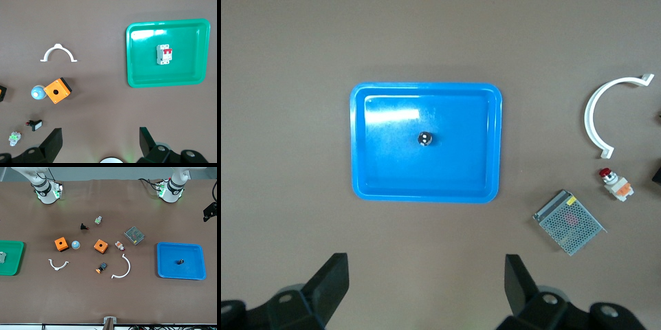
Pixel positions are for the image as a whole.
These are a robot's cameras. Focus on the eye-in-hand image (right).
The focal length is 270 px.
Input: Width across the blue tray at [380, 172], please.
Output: 33.5 centimeters
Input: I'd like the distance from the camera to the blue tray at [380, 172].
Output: 63.4 centimeters
